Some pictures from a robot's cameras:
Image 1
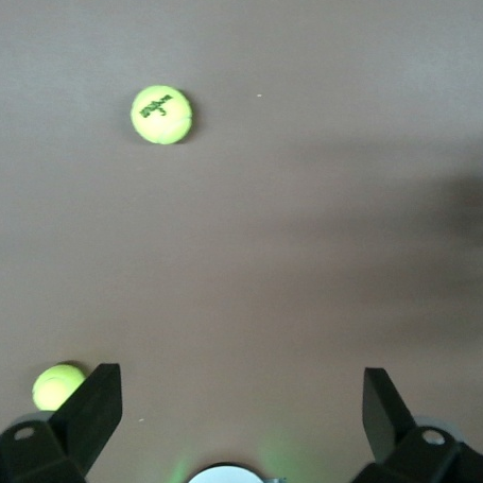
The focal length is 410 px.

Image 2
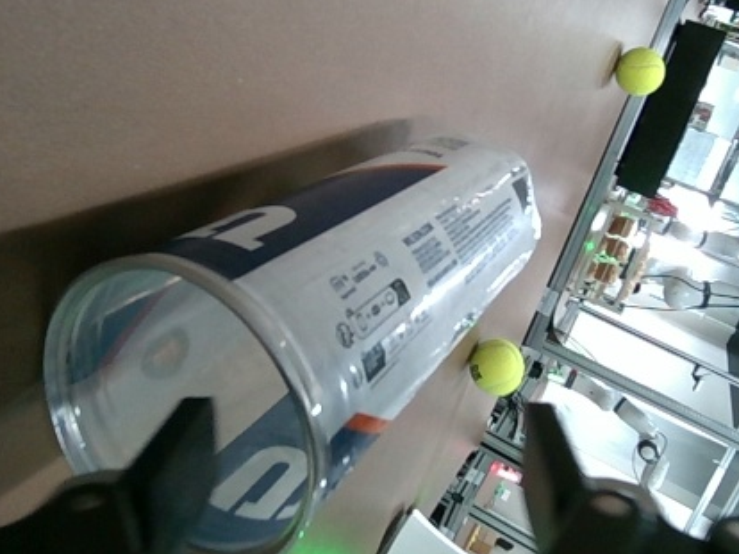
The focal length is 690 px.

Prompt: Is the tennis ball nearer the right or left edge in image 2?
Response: right

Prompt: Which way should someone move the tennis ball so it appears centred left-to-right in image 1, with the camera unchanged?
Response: right

